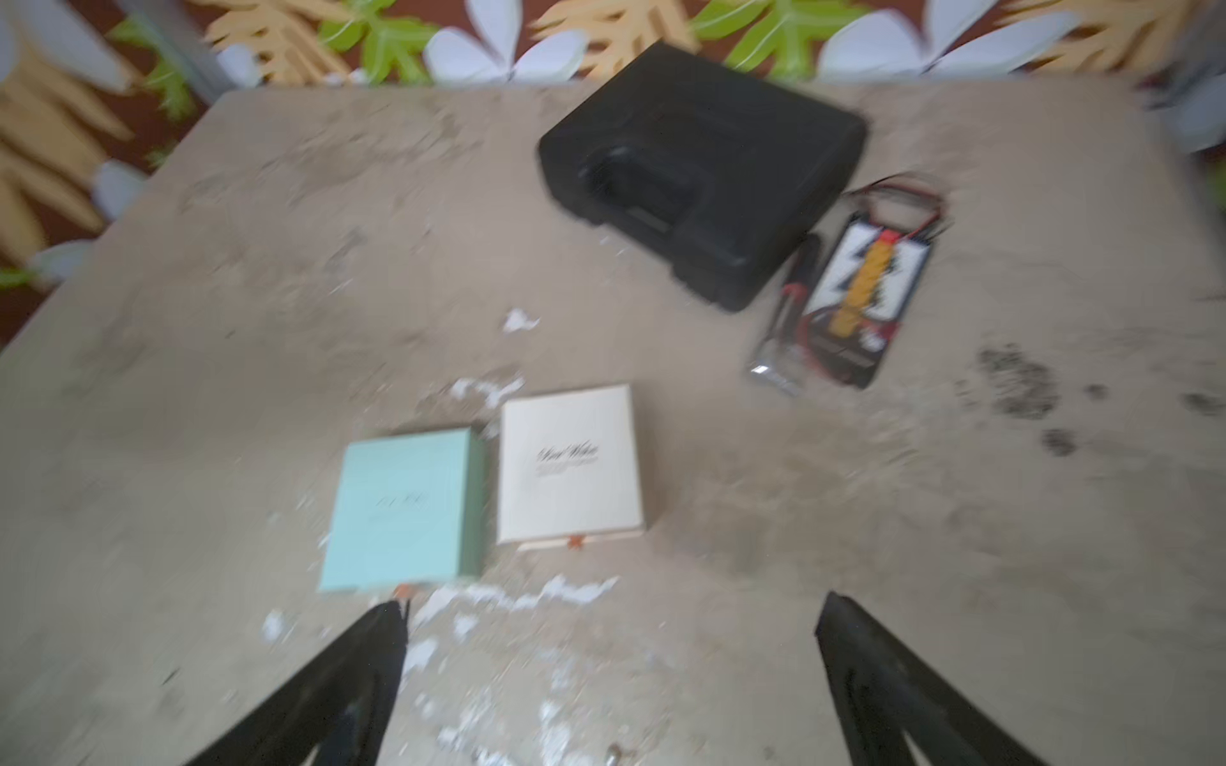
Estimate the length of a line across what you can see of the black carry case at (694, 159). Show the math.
Real span ≈ 18.0 cm
Edges: (641, 242), (749, 76)
Apparent span = √((749 - 641)² + (242 - 76)²) = 198 px
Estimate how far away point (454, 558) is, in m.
0.271
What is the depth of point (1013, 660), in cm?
24.3
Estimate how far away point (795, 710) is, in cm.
24.6
